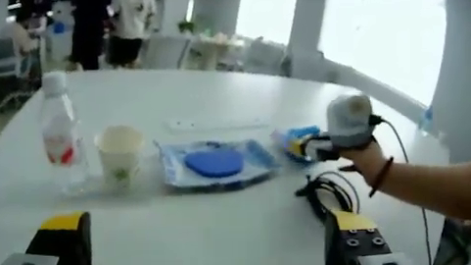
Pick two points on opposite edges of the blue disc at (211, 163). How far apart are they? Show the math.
Actual size ≈ 9.9 cm
Edge pixels: (187, 166), (242, 161)
Size in pixels = √((242 − 187)² + (166 − 161)²) = 55 px
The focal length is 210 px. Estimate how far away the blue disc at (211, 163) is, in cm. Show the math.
Distance from the camera = focal length × actual size / size in pixels = 210 × 9.9 / 55 = 37.8 cm
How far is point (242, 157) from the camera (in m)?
0.383
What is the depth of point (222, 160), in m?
0.366
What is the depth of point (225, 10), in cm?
460.9
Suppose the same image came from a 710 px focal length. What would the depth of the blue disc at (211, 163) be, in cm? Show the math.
Distance from the camera = focal length × actual size / size in pixels = 710 × 9.9 / 55 = 127.8 cm
